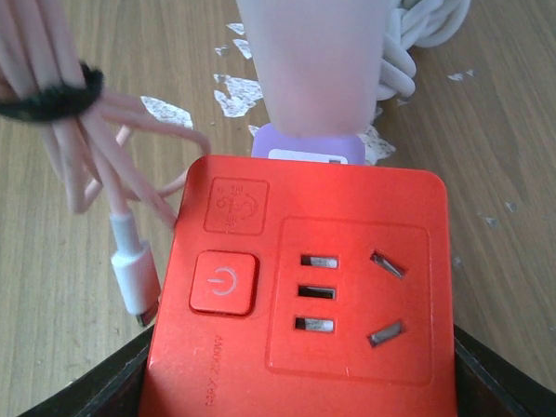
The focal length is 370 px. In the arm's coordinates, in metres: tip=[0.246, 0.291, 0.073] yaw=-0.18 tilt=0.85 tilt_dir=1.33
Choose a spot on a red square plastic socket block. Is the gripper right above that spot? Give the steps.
Red square plastic socket block: pixel (305, 323)
Going straight down, the gripper lands at: (299, 338)
Offset right in the image ≈ 0.000 m
Offset up in the image ≈ 0.002 m
Image right, in the arm's axes = (cos(yaw), sin(yaw)) = (cos(-0.18), sin(-0.18)) = (0.984, -0.179)
Image up, in the arm's axes = (-sin(yaw), cos(yaw)) = (0.179, 0.984)
Move = offset right * image right + offset up * image up = 0.000 * (0.984, -0.179) + 0.002 * (0.179, 0.984) = (0.000, 0.002) m
Goal = tip + move = (0.246, 0.291) + (0.000, 0.002) = (0.246, 0.293) m
Length of the move = sqrt(0.000^2 + 0.002^2) = 0.002 m
Lined up (within 0.02 m)? 0.002 < 0.02, so yes
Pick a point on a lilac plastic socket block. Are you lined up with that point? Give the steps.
Lilac plastic socket block: pixel (344, 149)
Going straight down, the gripper lands at: (299, 338)
Offset right in the image ≈ 0.014 m
Offset up in the image ≈ 0.053 m
Image right, in the arm's axes = (cos(yaw), sin(yaw)) = (cos(-0.18), sin(-0.18)) = (0.984, -0.179)
Image up, in the arm's axes = (-sin(yaw), cos(yaw)) = (0.179, 0.984)
Move = offset right * image right + offset up * image up = 0.014 * (0.984, -0.179) + 0.053 * (0.179, 0.984) = (0.023, 0.050) m
Goal = tip + move = (0.246, 0.291) + (0.023, 0.050) = (0.269, 0.341) m
Length of the move = sqrt(0.023^2 + 0.050^2) = 0.055 m
Lined up (within 0.02 m)? 0.055 >= 0.02, so no
